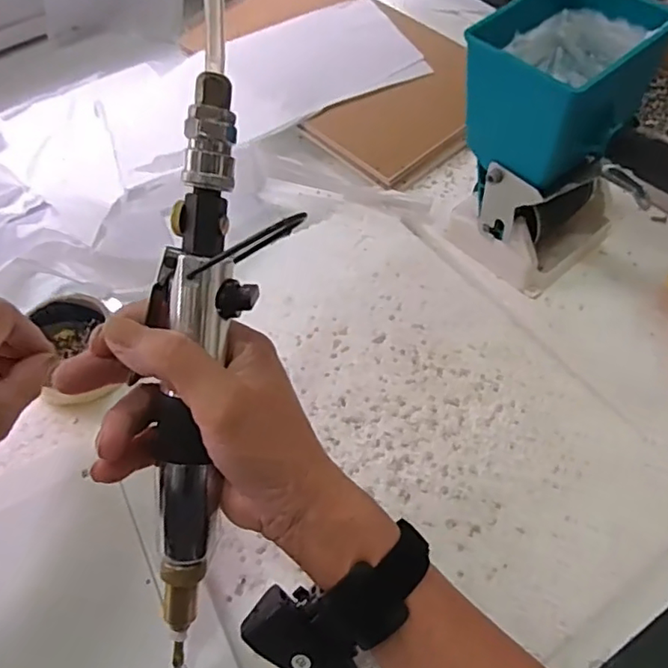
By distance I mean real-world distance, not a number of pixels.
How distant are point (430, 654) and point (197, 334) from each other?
0.19 meters

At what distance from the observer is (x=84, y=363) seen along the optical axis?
28.3cm

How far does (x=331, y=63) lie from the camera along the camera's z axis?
667 millimetres

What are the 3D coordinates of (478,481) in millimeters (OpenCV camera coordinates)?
(101, 103, 401)

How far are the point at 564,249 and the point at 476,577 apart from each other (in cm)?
28.1

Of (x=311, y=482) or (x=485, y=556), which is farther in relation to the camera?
(x=485, y=556)

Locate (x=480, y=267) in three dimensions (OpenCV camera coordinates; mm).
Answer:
(126, -55, 507)

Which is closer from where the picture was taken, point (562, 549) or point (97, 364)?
point (97, 364)

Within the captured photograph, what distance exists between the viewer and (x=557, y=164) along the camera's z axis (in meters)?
0.40

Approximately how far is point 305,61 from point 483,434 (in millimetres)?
455

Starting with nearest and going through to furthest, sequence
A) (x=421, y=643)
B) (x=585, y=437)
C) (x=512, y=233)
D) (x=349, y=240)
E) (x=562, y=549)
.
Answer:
(x=421, y=643) → (x=562, y=549) → (x=585, y=437) → (x=512, y=233) → (x=349, y=240)

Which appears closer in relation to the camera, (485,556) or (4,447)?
(485,556)

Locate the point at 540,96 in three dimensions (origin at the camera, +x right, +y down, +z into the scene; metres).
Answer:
(0.128, -0.145, 0.375)

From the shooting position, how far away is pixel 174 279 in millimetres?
282

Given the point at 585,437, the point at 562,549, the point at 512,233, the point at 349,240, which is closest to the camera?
the point at 562,549

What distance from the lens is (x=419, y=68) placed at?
666 mm

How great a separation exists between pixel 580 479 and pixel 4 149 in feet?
2.27

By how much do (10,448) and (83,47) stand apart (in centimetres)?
62.5

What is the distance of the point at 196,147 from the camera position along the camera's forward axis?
276mm

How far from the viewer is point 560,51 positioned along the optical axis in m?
0.46

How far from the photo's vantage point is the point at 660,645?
1171 millimetres

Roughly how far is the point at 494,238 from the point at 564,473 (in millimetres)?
193

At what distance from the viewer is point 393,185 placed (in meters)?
0.57
